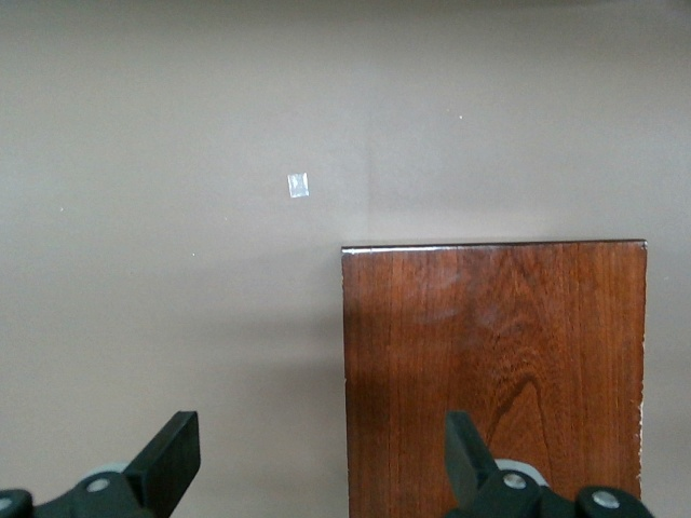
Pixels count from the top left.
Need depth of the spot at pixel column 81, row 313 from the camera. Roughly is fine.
Approximately 0.56 metres.
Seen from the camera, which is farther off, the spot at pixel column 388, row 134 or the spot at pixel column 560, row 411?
The spot at pixel column 388, row 134.
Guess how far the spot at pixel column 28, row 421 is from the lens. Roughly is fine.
Approximately 0.57 metres.
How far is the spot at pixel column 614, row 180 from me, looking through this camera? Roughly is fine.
Approximately 0.55 metres.
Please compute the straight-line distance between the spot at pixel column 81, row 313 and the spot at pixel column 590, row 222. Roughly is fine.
Approximately 0.69 metres.
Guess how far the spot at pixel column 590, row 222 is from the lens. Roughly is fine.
Approximately 0.55 metres.
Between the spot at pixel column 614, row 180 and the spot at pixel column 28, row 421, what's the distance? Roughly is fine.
Approximately 0.86 metres.
